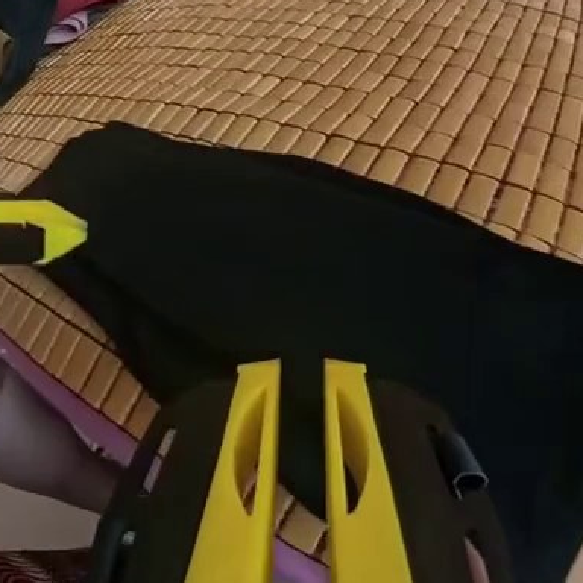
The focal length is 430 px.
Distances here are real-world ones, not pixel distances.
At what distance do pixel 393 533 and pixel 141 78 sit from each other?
52.3 cm

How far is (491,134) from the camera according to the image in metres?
0.298

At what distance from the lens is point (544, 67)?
340mm

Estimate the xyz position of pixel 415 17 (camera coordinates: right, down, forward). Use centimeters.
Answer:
(13.5, -31.2, 42.1)

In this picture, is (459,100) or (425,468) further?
(459,100)

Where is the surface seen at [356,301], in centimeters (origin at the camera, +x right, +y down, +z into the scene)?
(3.5, 0.5, 23.3)

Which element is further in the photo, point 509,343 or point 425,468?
point 509,343

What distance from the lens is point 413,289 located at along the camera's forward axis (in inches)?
9.06

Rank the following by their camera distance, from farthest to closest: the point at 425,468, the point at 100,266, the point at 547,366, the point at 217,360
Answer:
1. the point at 100,266
2. the point at 217,360
3. the point at 547,366
4. the point at 425,468

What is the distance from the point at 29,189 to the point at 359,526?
1.427 feet

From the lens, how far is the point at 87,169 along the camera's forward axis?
14.00 inches

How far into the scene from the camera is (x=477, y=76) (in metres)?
0.343

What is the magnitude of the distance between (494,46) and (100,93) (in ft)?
1.403

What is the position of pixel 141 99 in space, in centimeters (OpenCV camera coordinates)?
(-15.6, -20.7, 42.0)

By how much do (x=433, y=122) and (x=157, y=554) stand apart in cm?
34.4

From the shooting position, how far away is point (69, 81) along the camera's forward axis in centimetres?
50.5

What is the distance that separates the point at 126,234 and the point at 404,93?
0.840ft

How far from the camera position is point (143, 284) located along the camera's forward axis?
0.882 ft

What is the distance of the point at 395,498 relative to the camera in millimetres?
70

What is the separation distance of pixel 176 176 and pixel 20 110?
0.380m

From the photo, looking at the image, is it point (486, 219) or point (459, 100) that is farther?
point (459, 100)

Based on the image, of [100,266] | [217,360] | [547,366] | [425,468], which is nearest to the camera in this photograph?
[425,468]

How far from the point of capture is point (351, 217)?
0.872 feet
